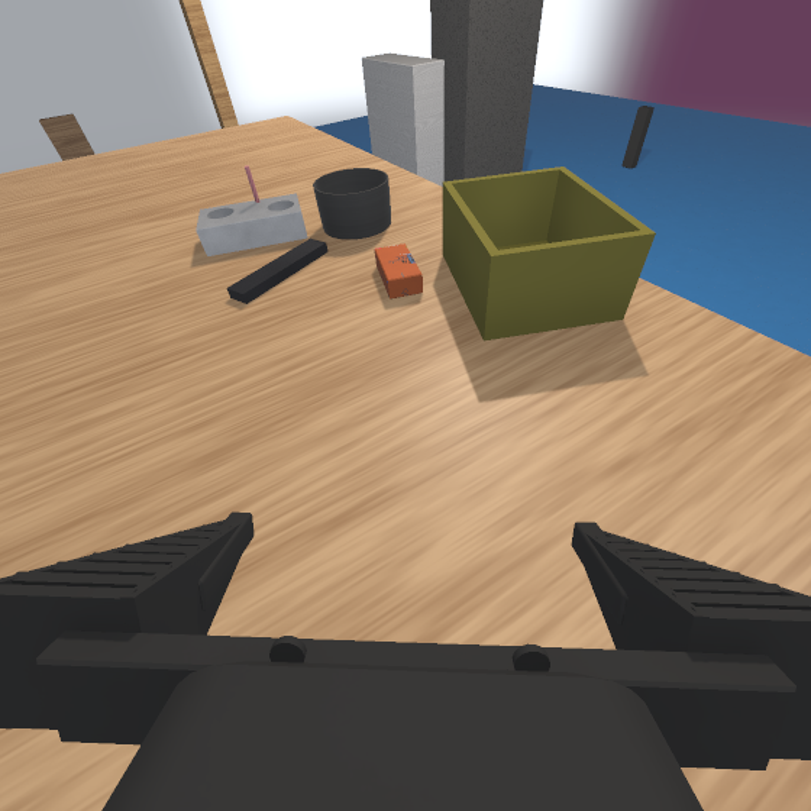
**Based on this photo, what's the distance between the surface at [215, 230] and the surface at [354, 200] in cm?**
Roughly 12.9 cm

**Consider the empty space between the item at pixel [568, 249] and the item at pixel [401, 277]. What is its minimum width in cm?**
Roughly 2.8 cm

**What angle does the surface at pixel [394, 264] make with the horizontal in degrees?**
Roughly 0°

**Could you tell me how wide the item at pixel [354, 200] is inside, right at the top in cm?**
Roughly 6.7 cm

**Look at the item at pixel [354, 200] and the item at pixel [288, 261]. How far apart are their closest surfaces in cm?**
Roughly 2.4 cm

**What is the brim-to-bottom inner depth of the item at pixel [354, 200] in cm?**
Roughly 3.6 cm

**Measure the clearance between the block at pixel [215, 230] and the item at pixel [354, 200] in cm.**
Roughly 1.6 cm

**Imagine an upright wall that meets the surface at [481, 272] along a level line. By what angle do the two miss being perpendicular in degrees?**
Roughly 90°

